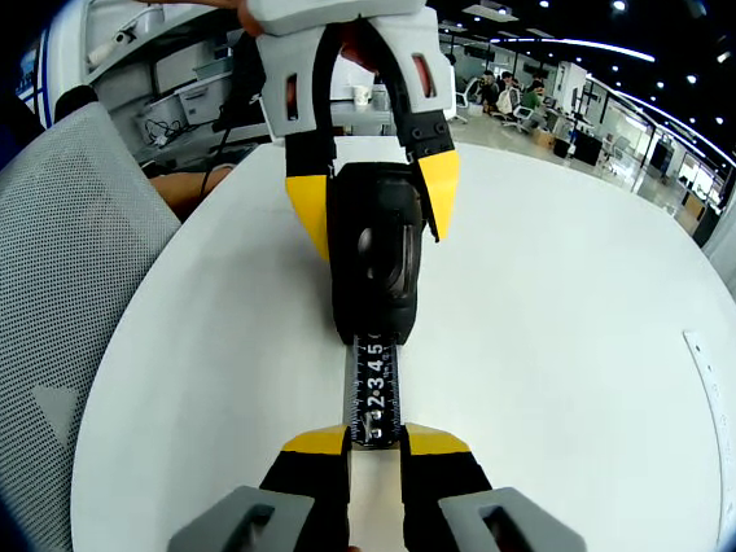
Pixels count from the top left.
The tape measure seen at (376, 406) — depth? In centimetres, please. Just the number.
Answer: 11.9
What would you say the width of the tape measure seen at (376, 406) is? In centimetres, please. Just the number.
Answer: 2.2
